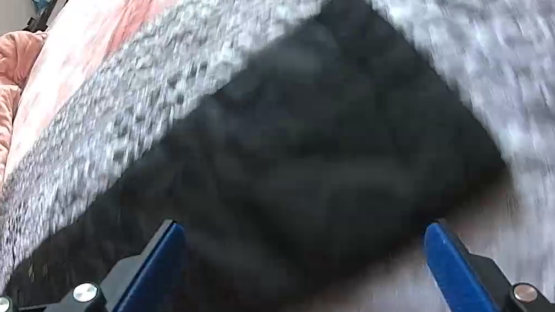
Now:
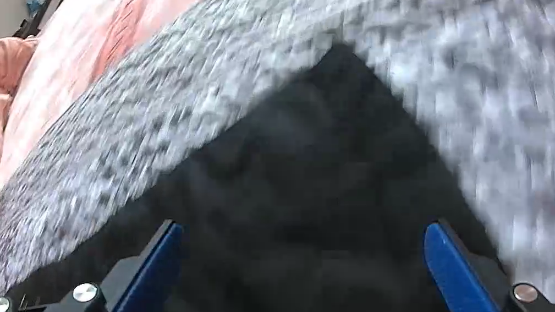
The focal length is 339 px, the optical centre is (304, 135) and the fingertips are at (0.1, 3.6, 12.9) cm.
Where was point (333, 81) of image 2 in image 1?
[339, 19]
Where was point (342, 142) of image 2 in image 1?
[348, 67]
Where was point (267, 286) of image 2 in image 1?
[278, 200]
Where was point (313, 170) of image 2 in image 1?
[322, 91]
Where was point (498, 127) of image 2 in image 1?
[487, 51]
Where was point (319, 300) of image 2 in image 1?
[329, 205]
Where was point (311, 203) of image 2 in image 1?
[320, 118]
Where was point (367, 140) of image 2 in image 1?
[370, 63]
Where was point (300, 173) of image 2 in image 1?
[310, 94]
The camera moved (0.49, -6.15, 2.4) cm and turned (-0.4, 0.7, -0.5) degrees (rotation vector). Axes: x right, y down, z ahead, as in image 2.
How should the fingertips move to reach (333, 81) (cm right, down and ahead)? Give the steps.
Same point in image 1: (339, 19)
Lens distortion: small
Corrected for the turn = (339, 19) rotated by (0.4, -0.7, 0.5) degrees = (336, 17)
Disparity in y = 17 - 81 = -64 px
Pixels from centre = 17 - 135 = -118 px
Depth = (focal length * move down - pixels from centre * move ahead) / disparity = (339 * (-6.15) - (-118) * 2.4) / (-64) = (-2084.85 - (-283.2)) / (-64) = -1801.65 / (-64) = 28.2 cm
Right of the camera = (x - centre x) * depth / focal length = (333 - 304) * 28.2 / 339 = 2.4 cm
Down from the camera = (y - centre y) * depth / focal length = (81 - 135) * 28.2 / 339 = -4.5 cm
Offset = (right, down, depth) - fingertips = (2.4, -4.5, 28.2) - (0.1, 3.6, 12.9) = (2.3, -8.1, 15.3) cm
Between the fingers? no
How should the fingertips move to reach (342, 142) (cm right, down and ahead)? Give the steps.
Same point in image 1: (348, 67)
Lens distortion: small
Corrected for the turn = (348, 67) rotated by (0.4, -0.7, 0.5) degrees = (344, 65)
Disparity in y = 65 - 142 = -77 px
Pixels from centre = 65 - 135 = -70 px
Depth = (focal length * move down - pixels from centre * move ahead) / disparity = (339 * (-6.15) - (-70) * 2.4) / (-77) = (-2084.85 - (-168)) / (-77) = -1916.85 / (-77) = 24.9 cm
Right of the camera = (x - centre x) * depth / focal length = (342 - 304) * 24.9 / 339 = 2.8 cm
Down from the camera = (y - centre y) * depth / focal length = (142 - 135) * 24.9 / 339 = 0.5 cm
Offset = (right, down, depth) - fingertips = (2.8, 0.5, 24.9) - (0.1, 3.6, 12.9) = (2.7, -3.1, 12.0) cm
Between the fingers? no
